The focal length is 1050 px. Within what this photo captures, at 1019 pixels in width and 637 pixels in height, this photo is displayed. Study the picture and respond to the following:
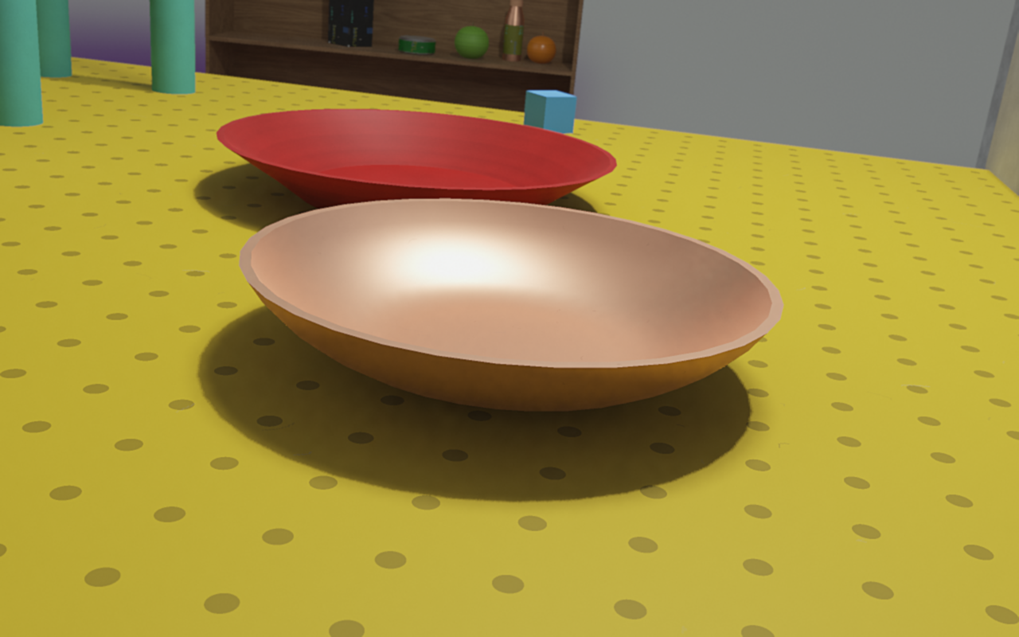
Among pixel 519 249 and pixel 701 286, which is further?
pixel 519 249

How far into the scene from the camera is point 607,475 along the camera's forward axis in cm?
23.7

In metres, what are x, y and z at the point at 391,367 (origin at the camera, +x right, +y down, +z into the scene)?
(-0.026, 0.011, 0.232)

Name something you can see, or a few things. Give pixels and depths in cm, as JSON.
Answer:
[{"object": "plate", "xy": [412, 156], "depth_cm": 52.0}]

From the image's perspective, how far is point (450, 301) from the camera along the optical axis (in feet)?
1.08

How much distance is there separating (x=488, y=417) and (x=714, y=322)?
0.08 metres

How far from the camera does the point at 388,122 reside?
533mm

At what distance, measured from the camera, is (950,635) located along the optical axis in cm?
19.0

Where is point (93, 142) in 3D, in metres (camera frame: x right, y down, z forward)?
(-0.207, -0.088, 0.520)

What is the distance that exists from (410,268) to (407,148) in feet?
0.67

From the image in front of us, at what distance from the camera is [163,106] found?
63.3 cm

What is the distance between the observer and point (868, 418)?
0.28 m

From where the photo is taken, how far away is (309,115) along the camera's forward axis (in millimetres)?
514

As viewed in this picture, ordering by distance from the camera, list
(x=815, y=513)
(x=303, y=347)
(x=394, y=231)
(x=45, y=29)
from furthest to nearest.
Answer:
(x=45, y=29) > (x=394, y=231) > (x=303, y=347) > (x=815, y=513)

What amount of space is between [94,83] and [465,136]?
30.4 cm

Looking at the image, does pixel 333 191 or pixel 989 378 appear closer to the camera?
pixel 989 378

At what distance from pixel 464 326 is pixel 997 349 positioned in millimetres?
177

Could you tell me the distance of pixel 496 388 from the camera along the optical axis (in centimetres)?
22.9
